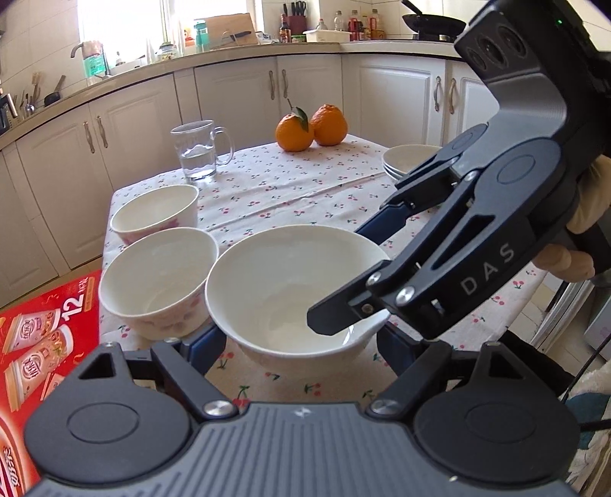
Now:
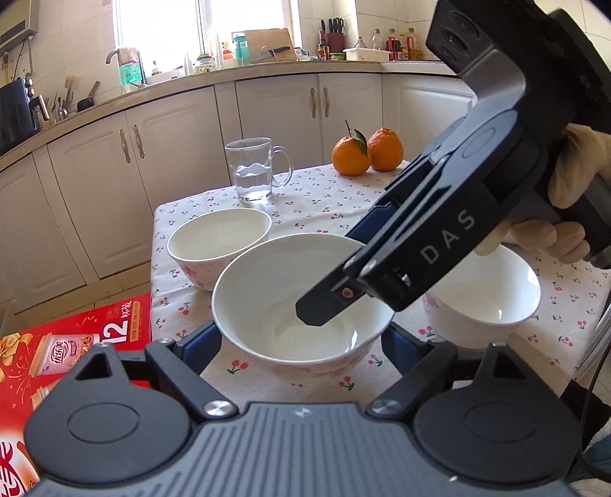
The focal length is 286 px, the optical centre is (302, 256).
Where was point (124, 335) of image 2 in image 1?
[80, 307]
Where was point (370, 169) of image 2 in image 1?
[314, 144]
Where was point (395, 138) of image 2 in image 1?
[338, 114]
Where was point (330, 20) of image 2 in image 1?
[293, 3]
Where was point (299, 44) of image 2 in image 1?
[260, 28]
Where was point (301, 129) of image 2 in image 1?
[260, 111]
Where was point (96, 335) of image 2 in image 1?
[58, 310]
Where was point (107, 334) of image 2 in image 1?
[66, 307]
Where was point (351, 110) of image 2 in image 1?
[310, 90]
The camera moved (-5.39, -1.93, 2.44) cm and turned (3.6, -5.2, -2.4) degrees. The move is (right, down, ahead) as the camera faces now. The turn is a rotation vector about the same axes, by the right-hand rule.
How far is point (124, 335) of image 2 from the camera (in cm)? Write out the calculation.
Same point in image 1: (80, 307)
Lens distortion: too large to triangulate
Estimated depth ≈ 26.7 cm
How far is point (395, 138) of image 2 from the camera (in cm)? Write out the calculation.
Same point in image 1: (338, 114)
Lens distortion: too large to triangulate
Estimated depth ≈ 52.5 cm
